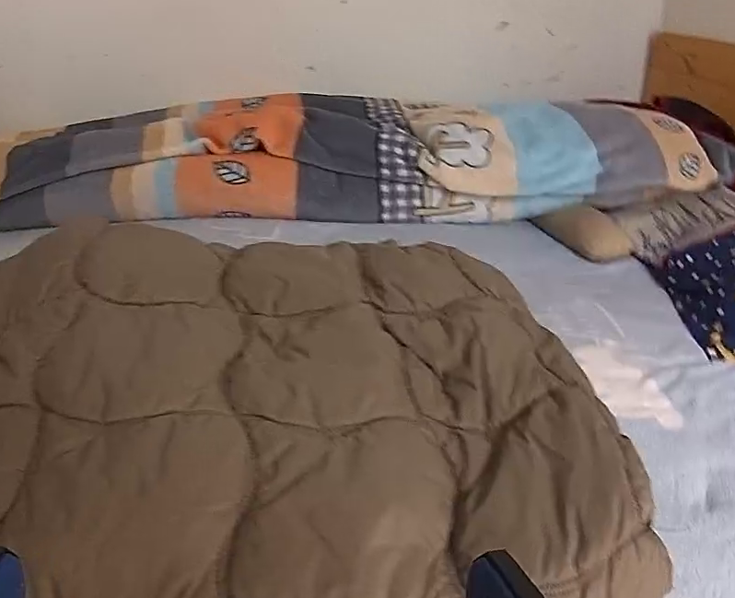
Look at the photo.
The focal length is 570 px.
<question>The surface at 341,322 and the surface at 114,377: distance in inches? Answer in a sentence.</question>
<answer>It's about 5.1 in.</answer>
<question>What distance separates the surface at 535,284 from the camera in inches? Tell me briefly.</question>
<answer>26.9 in, roughly.</answer>
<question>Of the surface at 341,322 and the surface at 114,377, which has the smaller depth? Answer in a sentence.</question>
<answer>Pretty sure it's the surface at 114,377.</answer>
